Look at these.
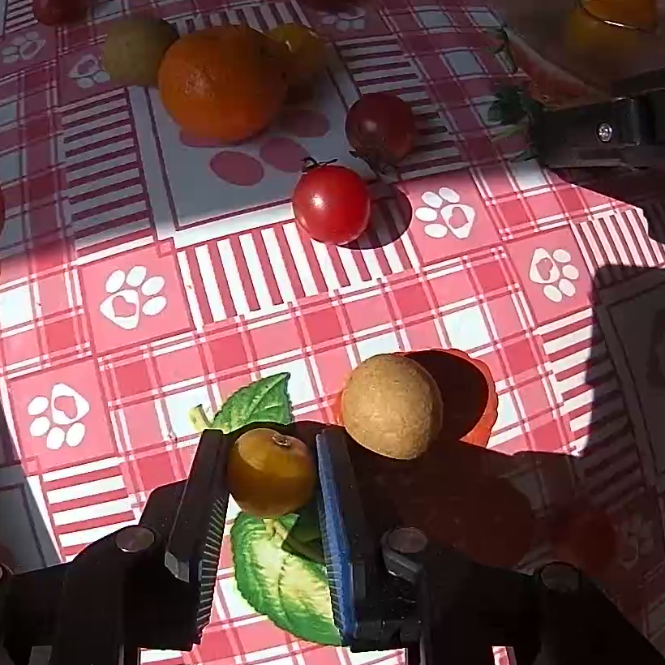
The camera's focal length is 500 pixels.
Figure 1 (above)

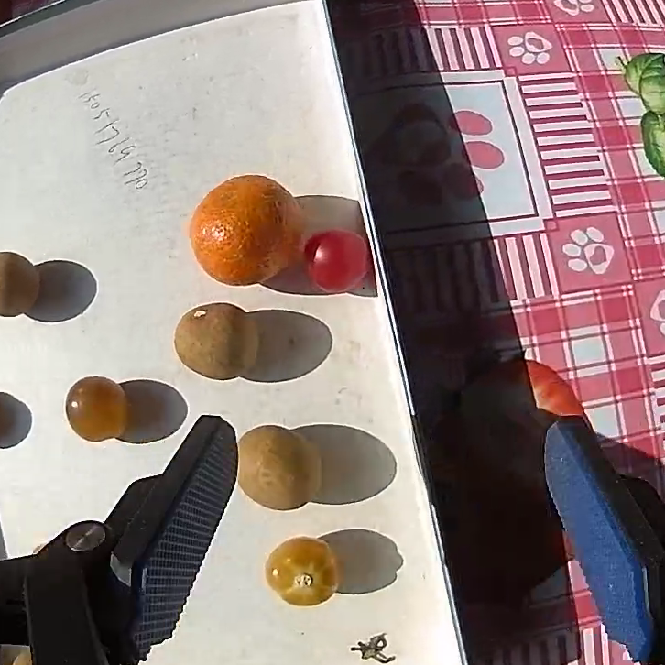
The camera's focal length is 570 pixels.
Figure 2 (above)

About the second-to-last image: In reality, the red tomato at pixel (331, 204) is 2.3 centimeters wide.
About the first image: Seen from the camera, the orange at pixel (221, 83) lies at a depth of 12.8 centimeters.
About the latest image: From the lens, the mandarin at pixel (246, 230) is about 16.7 centimeters away.
